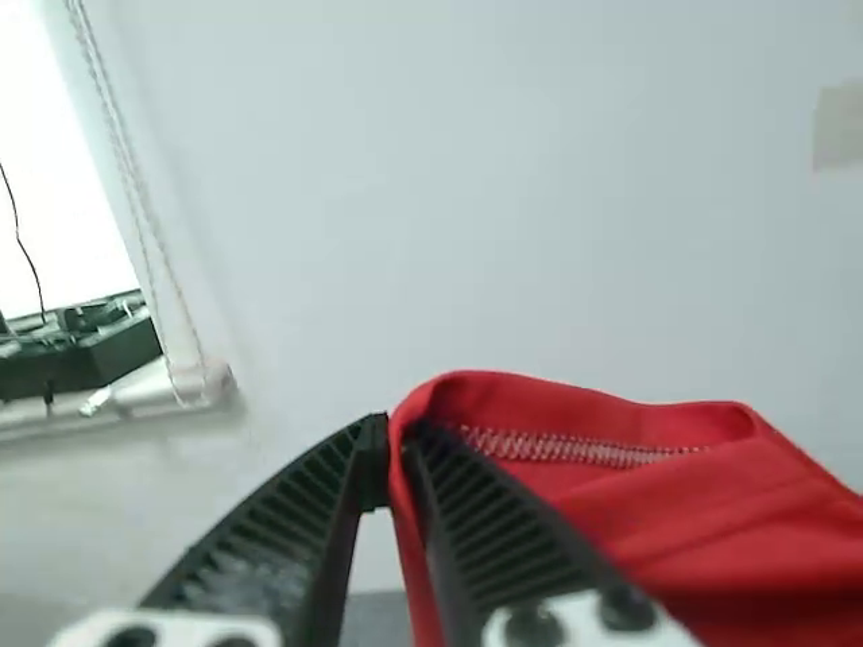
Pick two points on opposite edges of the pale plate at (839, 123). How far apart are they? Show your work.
Physical size ≈ 6.1 cm
Edges: (837, 84), (837, 167)
Size in the image = 167 − 84 = 83 px
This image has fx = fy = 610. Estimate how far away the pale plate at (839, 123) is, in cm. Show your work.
Distance = focal length × physical size ÷ size in the image = 610 × 6.1 ÷ 83 = 44.8 cm
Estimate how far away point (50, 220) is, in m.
0.703
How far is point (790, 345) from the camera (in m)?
0.506
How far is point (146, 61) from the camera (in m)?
0.532
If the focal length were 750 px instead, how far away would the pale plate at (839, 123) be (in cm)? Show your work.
Distance = focal length × physical size ÷ size in the image = 750 × 6.1 ÷ 83 = 55.1 cm
